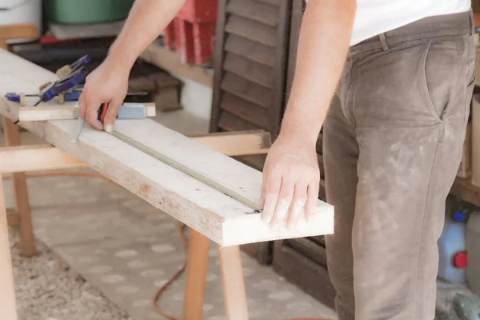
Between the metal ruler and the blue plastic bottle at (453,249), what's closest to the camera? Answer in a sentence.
That would be the metal ruler.
